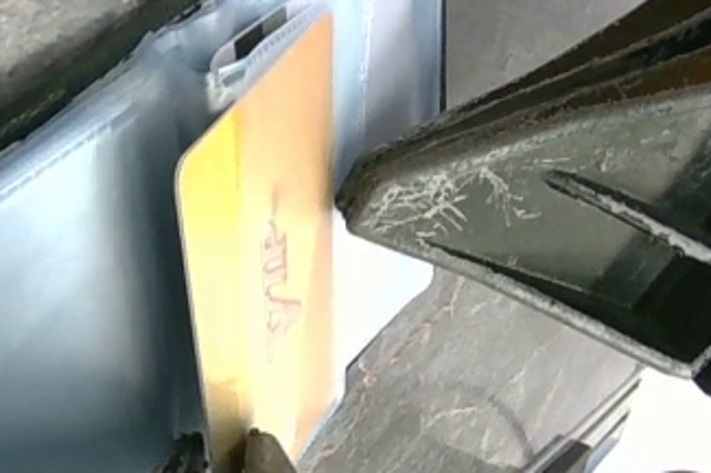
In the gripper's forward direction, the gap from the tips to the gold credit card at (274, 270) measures 0.8 inches.
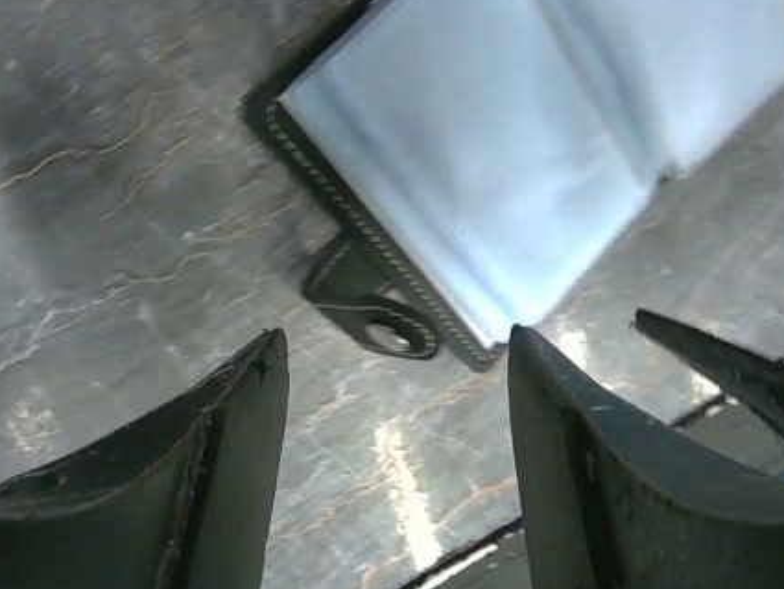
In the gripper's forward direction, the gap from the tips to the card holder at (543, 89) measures 2.8 inches.
